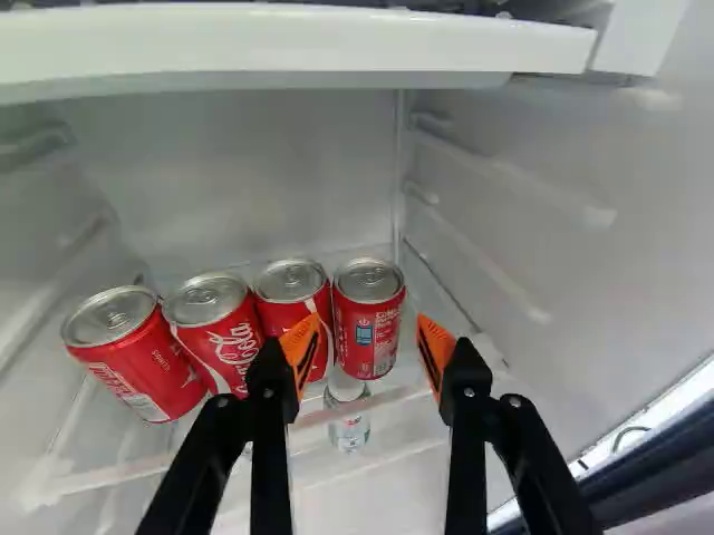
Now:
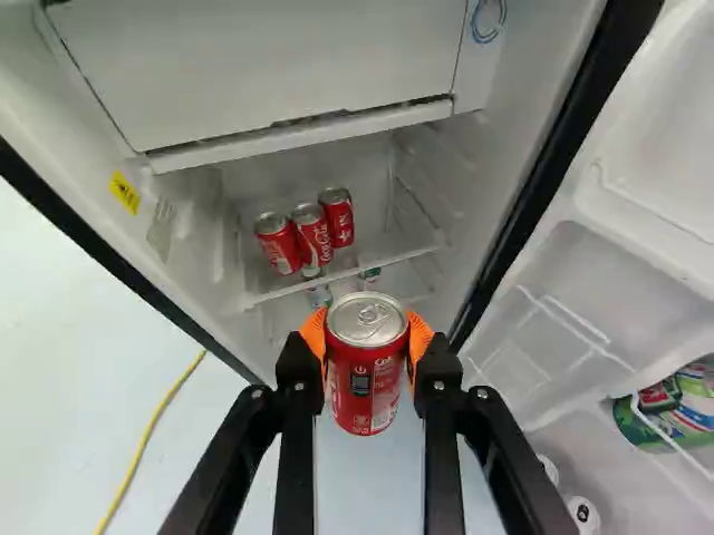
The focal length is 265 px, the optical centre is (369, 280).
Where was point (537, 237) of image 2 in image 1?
out of view
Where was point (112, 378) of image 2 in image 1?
out of view
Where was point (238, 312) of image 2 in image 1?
[12, 521]
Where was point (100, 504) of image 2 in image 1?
out of view
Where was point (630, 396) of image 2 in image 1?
out of view
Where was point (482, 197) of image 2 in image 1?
[632, 294]
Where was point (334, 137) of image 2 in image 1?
[210, 60]
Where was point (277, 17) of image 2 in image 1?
out of view
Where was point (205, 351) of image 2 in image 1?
hidden
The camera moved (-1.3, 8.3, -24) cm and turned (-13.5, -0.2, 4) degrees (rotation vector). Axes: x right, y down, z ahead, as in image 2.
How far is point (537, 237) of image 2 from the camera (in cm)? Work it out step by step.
Match in image 1: out of view, so can't triangulate
Depth ≈ 27.7 cm
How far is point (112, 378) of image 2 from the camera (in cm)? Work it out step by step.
Match in image 1: out of view, so can't triangulate
Depth ≈ 75.6 cm
